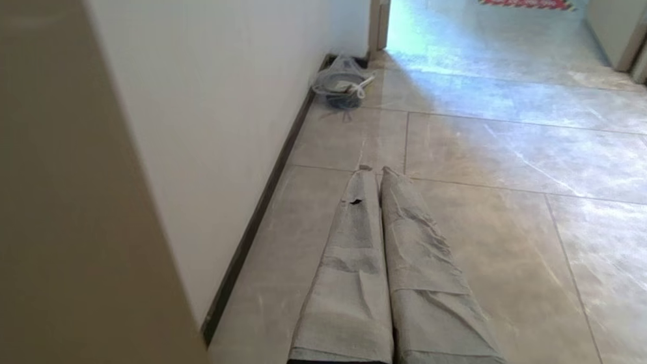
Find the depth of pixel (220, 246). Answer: Around 87.7 centimeters.
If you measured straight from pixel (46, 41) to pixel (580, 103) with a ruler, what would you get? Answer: Around 188.3 centimeters.
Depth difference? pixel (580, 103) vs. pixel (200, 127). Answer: Around 92.3 centimeters.
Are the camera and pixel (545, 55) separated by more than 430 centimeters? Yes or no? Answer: No.
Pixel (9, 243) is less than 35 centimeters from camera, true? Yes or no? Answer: Yes.
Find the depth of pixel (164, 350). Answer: Around 31.7 centimeters.
